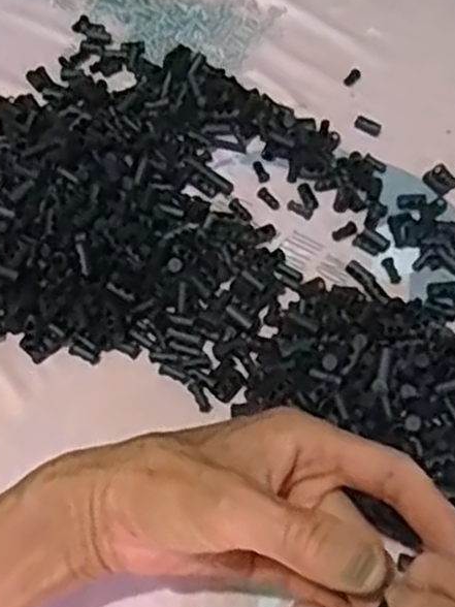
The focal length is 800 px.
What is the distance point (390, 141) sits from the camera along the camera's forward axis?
572 mm

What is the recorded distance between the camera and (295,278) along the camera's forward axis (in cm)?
48.6

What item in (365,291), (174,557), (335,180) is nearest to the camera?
(174,557)

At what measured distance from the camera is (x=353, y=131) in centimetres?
57.3

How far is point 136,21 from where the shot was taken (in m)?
0.633

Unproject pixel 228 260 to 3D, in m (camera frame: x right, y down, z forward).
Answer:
(0.000, -0.026, 0.485)

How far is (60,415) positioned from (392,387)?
0.175m

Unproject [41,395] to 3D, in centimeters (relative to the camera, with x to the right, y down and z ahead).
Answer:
(-9.9, 4.9, 42.5)

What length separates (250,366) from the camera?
44.1 centimetres

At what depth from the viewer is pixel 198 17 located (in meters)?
0.642

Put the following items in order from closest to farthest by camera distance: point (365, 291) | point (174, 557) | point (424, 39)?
1. point (174, 557)
2. point (365, 291)
3. point (424, 39)

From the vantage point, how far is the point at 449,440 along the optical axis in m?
0.423

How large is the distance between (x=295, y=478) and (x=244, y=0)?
48.3 centimetres

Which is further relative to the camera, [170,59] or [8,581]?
[170,59]

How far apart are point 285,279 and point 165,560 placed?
0.213m

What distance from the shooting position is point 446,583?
24.8 centimetres

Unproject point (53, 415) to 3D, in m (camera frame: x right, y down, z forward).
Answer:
(-0.092, 0.059, 0.420)

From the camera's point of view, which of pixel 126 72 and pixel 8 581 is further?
pixel 126 72

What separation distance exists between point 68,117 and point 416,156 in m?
0.242

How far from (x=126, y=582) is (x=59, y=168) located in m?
0.242

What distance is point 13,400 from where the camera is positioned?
1.383 feet

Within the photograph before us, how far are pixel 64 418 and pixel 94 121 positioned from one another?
211 millimetres

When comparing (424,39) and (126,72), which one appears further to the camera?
(424,39)
